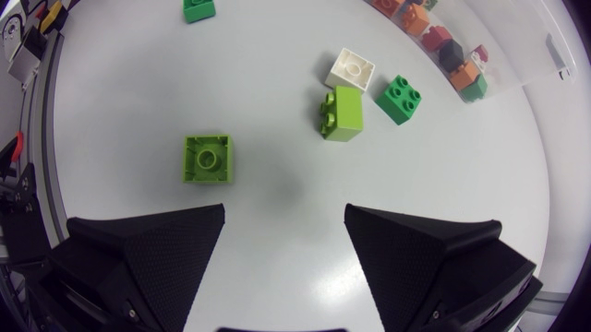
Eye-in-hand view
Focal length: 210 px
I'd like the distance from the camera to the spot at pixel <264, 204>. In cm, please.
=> That's 15 cm.
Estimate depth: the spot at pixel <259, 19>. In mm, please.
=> Close to 182 mm.
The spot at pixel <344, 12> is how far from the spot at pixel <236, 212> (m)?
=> About 0.24 m.
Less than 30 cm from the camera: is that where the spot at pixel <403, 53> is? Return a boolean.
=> true
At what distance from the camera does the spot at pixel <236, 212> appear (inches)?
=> It's 6 in away.
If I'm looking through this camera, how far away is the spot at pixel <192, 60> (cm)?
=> 17 cm, roughly.
